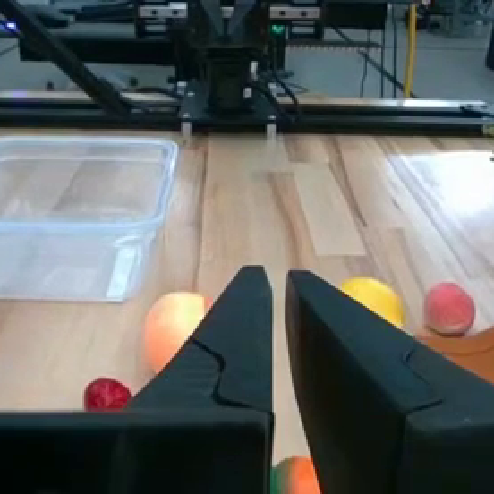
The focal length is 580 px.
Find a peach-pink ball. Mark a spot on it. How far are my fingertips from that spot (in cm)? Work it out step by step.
Where the fingertips would meet: pixel (268, 294), depth ≈ 10.9 cm
Peach-pink ball: pixel (450, 306), depth ≈ 37.3 cm
Forward = object depth − fingertip depth = 37.3 − 10.9 = 26.4 cm
Right of the fingertips ≈ 14.3 cm
Down from the fingertips ≈ 5.3 cm
Straight-line distance = √(forward² + right² + down²) = √(26.4² + 14.3² + 5.3²) = 30.5 cm
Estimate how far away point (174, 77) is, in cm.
99.9
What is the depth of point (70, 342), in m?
0.36
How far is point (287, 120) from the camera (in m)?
0.76
